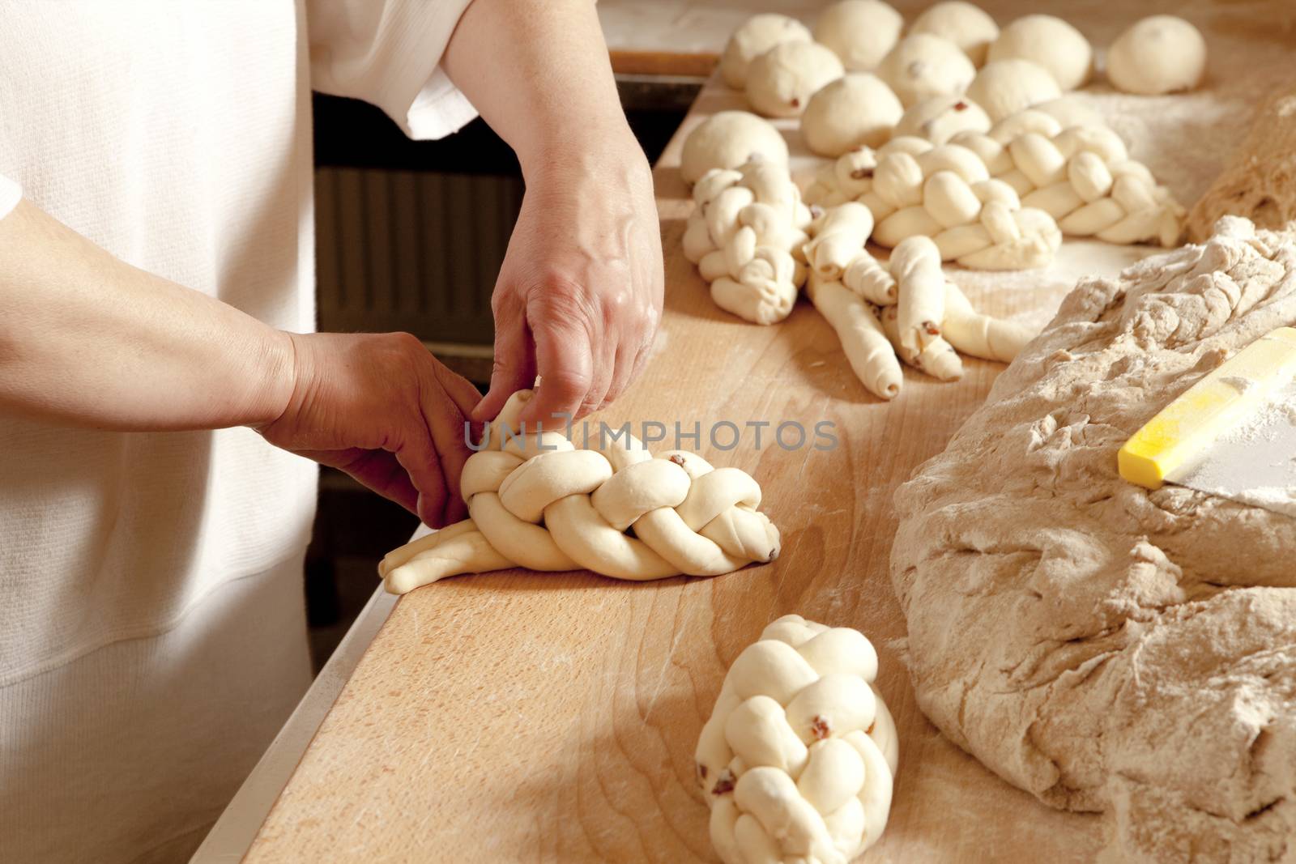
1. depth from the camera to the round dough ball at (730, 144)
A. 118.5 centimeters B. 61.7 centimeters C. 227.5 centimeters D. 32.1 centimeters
A
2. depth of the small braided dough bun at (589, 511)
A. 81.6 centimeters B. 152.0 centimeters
A
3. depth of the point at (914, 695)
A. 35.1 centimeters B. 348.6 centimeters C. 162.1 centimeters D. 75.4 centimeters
D
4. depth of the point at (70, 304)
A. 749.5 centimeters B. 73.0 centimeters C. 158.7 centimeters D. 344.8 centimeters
B
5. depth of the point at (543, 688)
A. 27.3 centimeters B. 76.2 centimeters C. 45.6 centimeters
B
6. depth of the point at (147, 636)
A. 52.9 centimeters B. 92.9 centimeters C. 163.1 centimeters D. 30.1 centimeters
B
